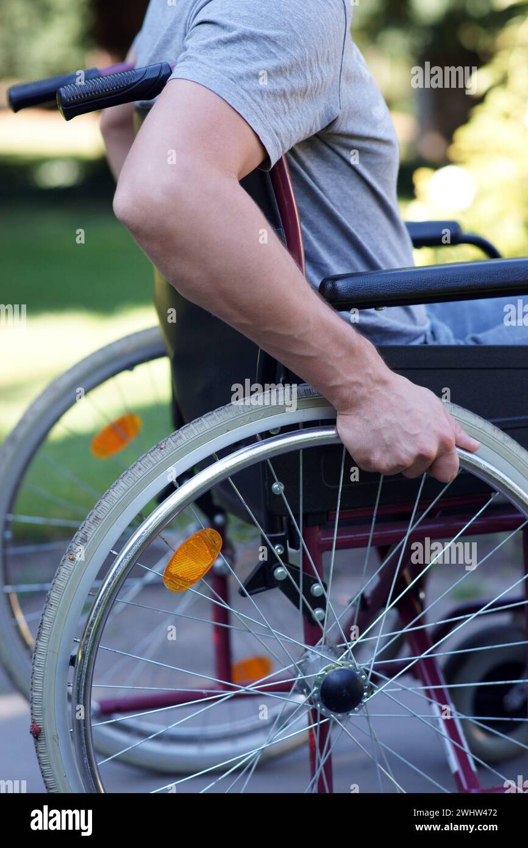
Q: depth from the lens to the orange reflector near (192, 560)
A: approximately 140.3 cm
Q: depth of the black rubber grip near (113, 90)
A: approximately 135.1 cm
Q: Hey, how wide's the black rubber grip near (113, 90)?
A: approximately 3.2 cm
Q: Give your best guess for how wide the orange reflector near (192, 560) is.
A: approximately 3.8 cm
